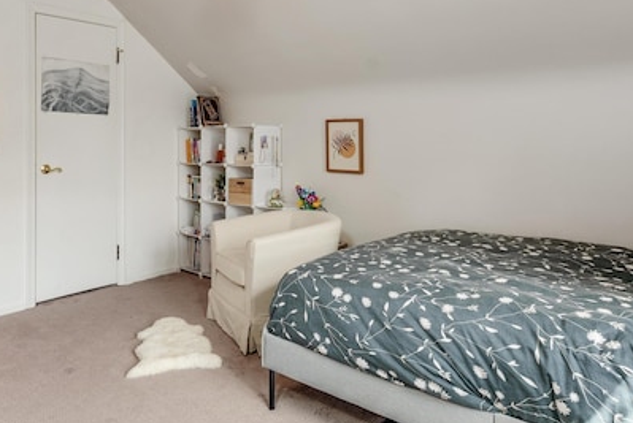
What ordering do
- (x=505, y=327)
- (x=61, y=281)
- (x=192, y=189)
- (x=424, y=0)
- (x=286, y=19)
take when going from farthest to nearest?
1. (x=192, y=189)
2. (x=61, y=281)
3. (x=286, y=19)
4. (x=424, y=0)
5. (x=505, y=327)

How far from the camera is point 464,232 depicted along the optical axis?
10.2 feet

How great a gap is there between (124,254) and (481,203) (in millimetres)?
2783

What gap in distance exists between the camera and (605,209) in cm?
276

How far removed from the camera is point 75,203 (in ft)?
12.1

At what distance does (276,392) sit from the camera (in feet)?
8.02

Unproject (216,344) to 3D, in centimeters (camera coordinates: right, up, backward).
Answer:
(-59, -76, -292)

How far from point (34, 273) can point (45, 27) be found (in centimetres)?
178

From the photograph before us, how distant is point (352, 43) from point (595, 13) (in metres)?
1.32

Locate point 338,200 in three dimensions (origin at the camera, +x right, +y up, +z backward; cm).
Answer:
(16, 9, -374)

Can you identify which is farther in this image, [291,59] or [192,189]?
[192,189]

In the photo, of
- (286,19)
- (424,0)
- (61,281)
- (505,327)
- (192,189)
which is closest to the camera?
(505,327)

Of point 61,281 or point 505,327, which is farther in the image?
point 61,281

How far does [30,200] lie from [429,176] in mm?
2784

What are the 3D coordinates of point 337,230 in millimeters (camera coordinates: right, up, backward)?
(120, -109, -3117)

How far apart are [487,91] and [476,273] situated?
4.48 feet

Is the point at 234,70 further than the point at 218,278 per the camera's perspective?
Yes

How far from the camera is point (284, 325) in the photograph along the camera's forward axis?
216cm

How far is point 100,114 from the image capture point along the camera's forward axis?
12.3 feet

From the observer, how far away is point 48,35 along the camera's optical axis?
133 inches

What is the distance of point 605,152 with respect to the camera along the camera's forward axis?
270 centimetres

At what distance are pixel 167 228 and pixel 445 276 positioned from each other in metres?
2.97

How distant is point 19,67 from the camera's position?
3.25 meters
